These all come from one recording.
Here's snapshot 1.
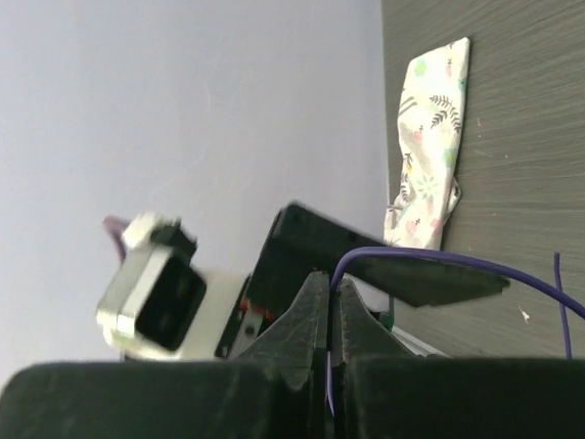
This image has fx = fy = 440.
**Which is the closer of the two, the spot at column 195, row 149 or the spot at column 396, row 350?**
the spot at column 396, row 350

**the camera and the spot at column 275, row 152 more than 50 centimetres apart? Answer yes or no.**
yes

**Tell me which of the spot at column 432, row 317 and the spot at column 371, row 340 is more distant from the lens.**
the spot at column 432, row 317

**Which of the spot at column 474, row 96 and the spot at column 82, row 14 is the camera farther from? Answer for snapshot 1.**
the spot at column 82, row 14

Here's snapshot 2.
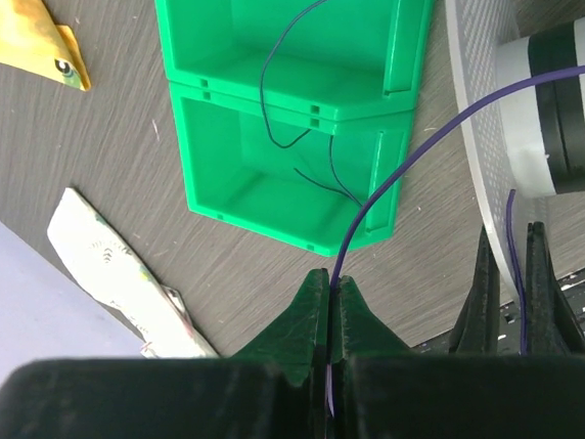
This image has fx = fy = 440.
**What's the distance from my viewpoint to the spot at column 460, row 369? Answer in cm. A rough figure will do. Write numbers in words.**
three centimetres

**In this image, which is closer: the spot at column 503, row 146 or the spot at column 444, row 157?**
the spot at column 503, row 146

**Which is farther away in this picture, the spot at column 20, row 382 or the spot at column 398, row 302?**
the spot at column 398, row 302

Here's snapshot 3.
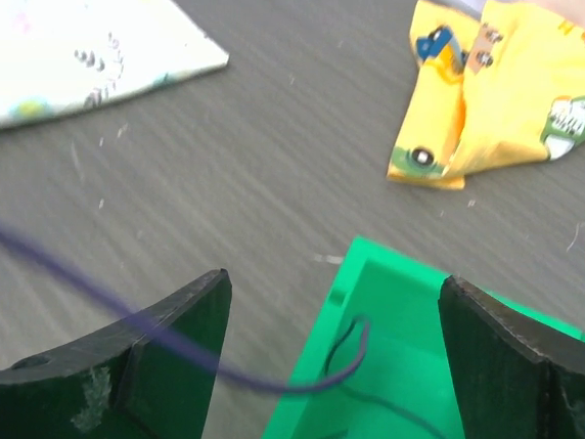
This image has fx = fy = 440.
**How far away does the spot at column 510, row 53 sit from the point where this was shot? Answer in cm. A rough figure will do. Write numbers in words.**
forty-one centimetres

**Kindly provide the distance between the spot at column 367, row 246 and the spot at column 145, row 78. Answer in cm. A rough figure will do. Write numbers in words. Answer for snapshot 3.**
twenty-five centimetres

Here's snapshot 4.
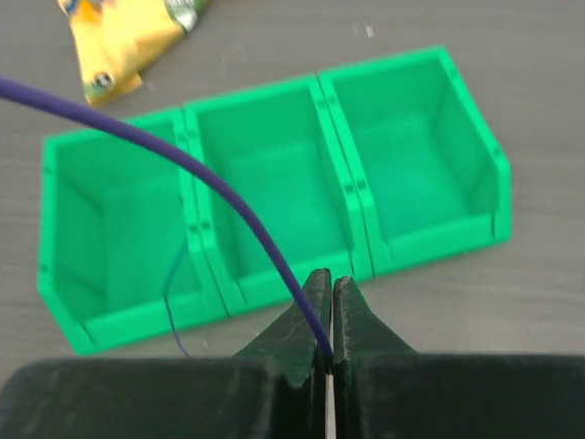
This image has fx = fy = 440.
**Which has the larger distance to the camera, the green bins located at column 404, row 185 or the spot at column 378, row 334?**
the green bins located at column 404, row 185

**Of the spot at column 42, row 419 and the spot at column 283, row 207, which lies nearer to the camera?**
the spot at column 42, row 419

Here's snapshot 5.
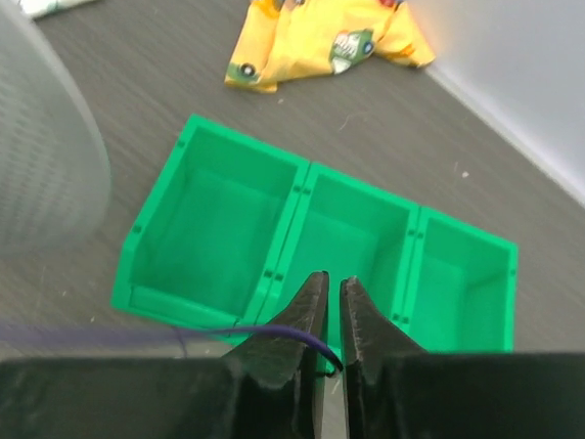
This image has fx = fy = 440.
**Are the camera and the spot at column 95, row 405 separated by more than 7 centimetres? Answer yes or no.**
no

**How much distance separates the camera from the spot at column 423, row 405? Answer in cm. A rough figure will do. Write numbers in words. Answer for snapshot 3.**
twenty-five centimetres

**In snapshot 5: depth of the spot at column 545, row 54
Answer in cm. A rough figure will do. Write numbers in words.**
fifty-four centimetres

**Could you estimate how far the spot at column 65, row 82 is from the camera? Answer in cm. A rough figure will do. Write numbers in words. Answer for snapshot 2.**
fifty-one centimetres

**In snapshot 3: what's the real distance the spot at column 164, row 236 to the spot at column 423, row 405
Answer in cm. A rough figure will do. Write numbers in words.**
twenty centimetres

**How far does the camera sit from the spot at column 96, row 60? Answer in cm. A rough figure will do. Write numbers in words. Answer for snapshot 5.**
fifty-two centimetres

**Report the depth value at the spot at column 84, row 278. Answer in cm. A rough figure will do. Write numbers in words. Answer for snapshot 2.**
sixty-eight centimetres

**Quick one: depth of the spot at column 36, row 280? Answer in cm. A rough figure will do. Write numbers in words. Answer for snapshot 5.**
forty-two centimetres

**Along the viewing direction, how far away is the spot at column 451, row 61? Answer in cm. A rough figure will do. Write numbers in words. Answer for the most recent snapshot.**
sixty-four centimetres

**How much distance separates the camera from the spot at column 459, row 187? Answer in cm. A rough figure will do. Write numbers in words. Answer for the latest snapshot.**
fifty-seven centimetres

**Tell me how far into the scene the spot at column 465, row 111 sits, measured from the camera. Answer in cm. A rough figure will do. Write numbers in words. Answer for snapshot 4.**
thirty-six centimetres

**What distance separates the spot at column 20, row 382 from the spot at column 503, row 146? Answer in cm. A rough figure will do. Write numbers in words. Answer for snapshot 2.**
nineteen centimetres

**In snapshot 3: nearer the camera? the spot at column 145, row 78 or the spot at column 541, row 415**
the spot at column 541, row 415

